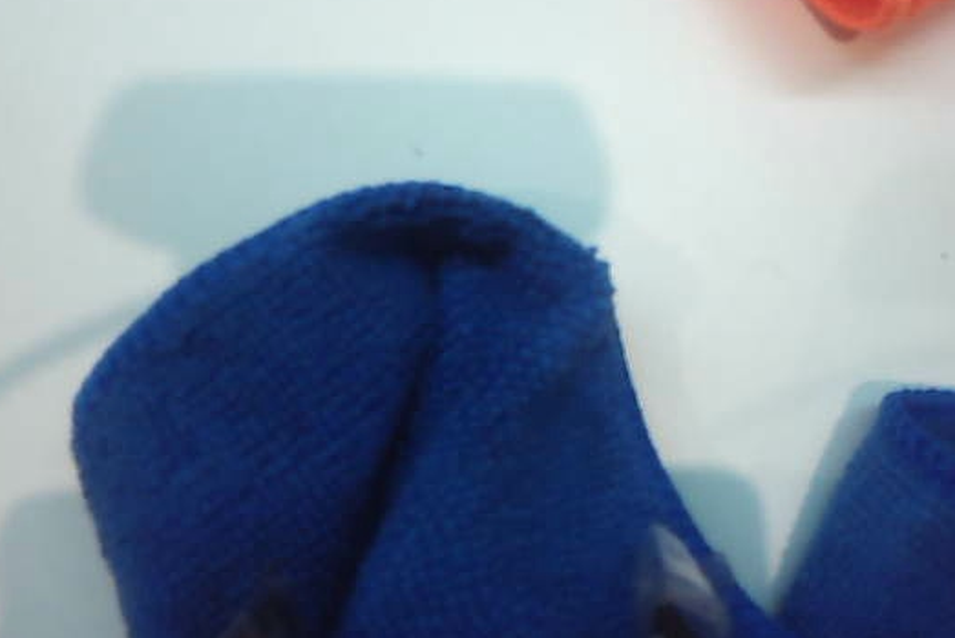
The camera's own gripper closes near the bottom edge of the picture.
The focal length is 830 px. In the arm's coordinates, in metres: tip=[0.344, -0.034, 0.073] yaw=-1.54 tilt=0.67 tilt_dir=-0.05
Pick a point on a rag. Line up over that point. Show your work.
Rag: at (406, 476)
Where the gripper would land: (466, 621)
Error right in the picture ≈ -0.009 m
Error up in the picture ≈ 0.016 m
Picture right, in the arm's axes = (cos(yaw), sin(yaw)) = (cos(-1.54), sin(-1.54)) = (0.031, -1.000)
Picture up, in the arm's axes = (-sin(yaw), cos(yaw)) = (1.000, 0.031)
Move = error right × picture right + error up × picture up = -0.009 × (0.031, -1.000) + 0.016 × (1.000, 0.031) = (0.016, 0.009) m
Target = tip + move = (0.344, -0.034) + (0.016, 0.009) = (0.360, -0.025) m
Length of the move = √(0.016² + 0.009²) = 0.018 m
Lined up before moving (within 0.02 m)? 0.018 < 0.02, so yes
